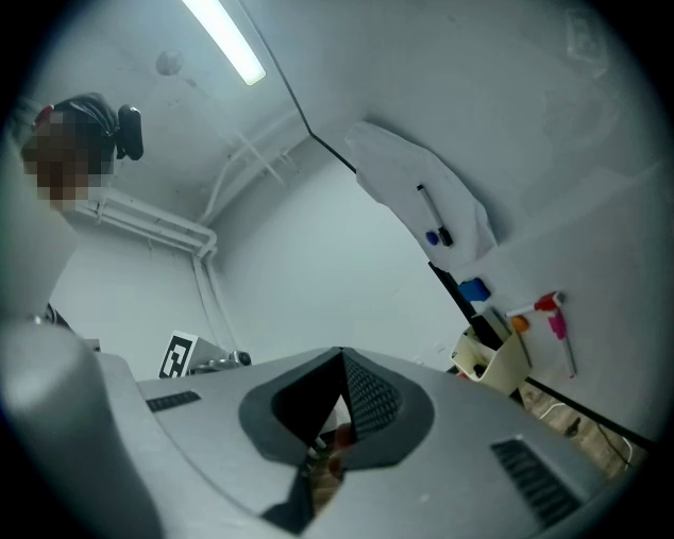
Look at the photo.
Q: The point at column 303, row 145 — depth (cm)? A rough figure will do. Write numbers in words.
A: two hundred seven centimetres
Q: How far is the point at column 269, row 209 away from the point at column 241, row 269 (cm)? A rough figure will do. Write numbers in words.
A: eighty-four centimetres
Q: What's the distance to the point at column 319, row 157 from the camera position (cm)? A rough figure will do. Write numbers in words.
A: one hundred ninety-six centimetres
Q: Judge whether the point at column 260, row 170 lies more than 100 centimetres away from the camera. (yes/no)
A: yes
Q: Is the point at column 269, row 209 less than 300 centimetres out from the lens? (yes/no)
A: yes
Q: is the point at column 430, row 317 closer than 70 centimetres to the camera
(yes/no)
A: no
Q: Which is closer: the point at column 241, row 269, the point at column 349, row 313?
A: the point at column 349, row 313
